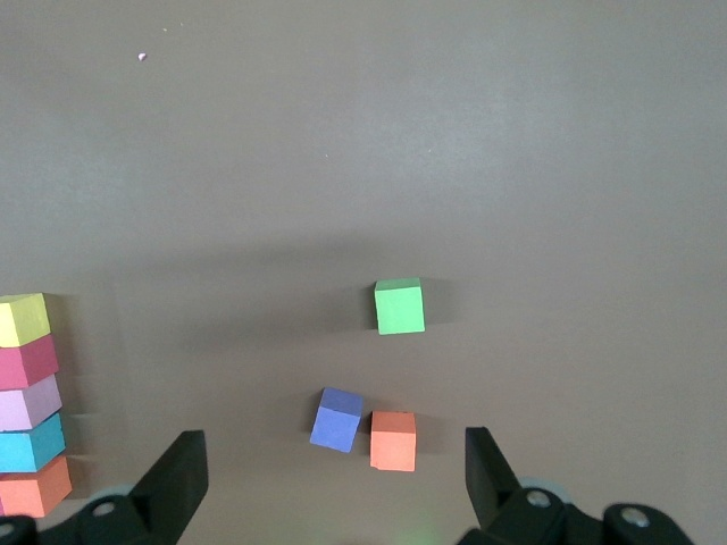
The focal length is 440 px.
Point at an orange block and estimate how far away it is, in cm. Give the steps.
Location: (392, 428)
Edges: (393, 412), (393, 469)
Apparent size = 469 - 412 = 57 px
Real size: about 7.7 cm
Depth = focal length * real size / apparent size = 440 * 7.7 / 57 = 59.4 cm
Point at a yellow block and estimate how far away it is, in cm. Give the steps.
Location: (24, 315)
Edges: (21, 295), (25, 344)
Apparent size = sqrt((25 - 21)^2 + (344 - 295)^2) = 49 px
Real size: about 6.7 cm
Depth = focal length * real size / apparent size = 440 * 6.7 / 49 = 60.2 cm
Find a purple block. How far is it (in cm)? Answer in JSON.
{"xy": [26, 408], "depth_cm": 60.8}
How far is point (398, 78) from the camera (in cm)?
56.5
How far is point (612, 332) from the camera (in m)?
0.620
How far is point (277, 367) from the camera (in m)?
0.648
